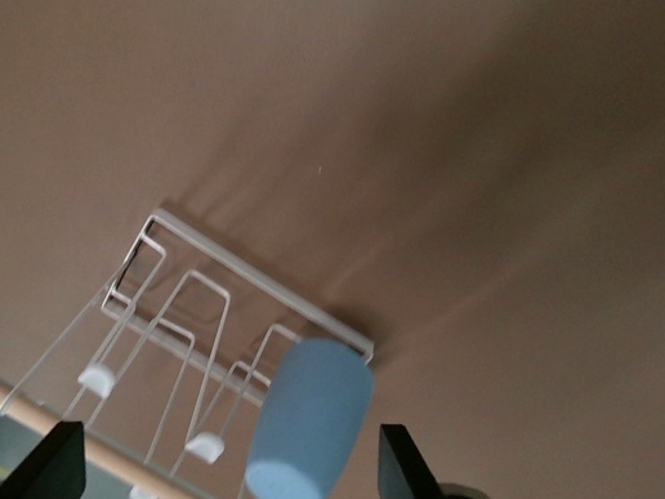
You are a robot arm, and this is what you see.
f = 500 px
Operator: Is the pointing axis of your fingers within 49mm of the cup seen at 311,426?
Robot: No.
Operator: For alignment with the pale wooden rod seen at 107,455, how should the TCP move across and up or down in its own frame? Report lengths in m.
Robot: Left 0.092m, then down 0.088m.
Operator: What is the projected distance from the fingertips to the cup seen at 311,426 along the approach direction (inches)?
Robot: About 6.4in.
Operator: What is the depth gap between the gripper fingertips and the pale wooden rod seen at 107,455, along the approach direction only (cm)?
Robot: About 15.0cm.
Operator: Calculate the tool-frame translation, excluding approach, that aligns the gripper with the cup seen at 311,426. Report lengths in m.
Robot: Right 0.041m, then down 0.074m.
